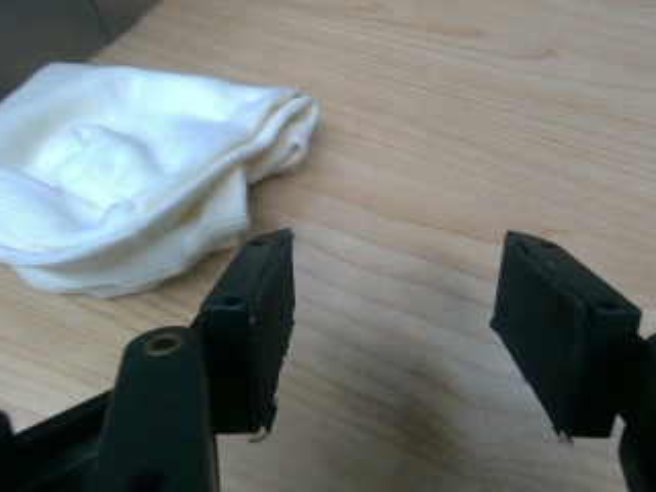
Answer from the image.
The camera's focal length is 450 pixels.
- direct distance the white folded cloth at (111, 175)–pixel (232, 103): 5 centimeters
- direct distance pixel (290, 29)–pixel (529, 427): 18 centimeters
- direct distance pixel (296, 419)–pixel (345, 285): 4 centimeters
